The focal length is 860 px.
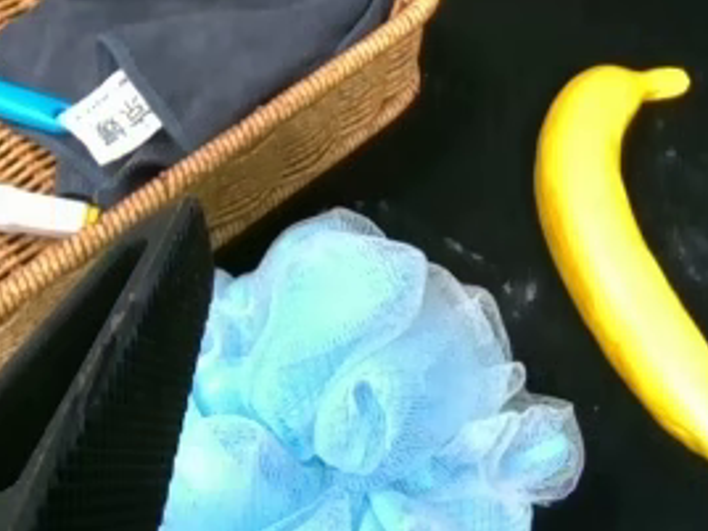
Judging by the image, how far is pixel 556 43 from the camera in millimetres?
403

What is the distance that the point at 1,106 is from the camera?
0.350m

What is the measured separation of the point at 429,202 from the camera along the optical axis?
36.6cm

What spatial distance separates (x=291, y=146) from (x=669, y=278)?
0.170 meters

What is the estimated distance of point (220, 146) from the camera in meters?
0.298

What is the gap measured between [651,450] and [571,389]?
0.039m

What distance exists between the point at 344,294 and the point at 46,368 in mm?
139

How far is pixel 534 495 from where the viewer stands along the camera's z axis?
0.808 feet

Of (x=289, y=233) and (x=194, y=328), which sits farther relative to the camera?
(x=289, y=233)

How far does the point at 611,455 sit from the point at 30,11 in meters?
0.301

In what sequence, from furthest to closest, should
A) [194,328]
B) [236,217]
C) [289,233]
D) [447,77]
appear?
1. [447,77]
2. [236,217]
3. [289,233]
4. [194,328]

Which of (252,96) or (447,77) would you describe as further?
(447,77)

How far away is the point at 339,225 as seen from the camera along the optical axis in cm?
25.2

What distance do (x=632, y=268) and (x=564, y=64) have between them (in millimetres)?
122

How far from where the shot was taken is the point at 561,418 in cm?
25.3

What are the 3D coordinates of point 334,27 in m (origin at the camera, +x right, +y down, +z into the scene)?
(-0.007, -0.090, 0.323)

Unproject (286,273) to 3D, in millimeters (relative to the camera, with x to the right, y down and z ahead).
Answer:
(-18, 2, 243)

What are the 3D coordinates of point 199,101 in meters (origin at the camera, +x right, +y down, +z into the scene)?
(-0.055, -0.060, 0.319)

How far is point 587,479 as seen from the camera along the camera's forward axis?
322mm

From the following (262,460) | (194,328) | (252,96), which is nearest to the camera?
(194,328)

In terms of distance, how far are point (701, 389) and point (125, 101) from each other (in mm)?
241

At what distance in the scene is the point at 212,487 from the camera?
0.221 m

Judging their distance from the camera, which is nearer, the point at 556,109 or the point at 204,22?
the point at 204,22
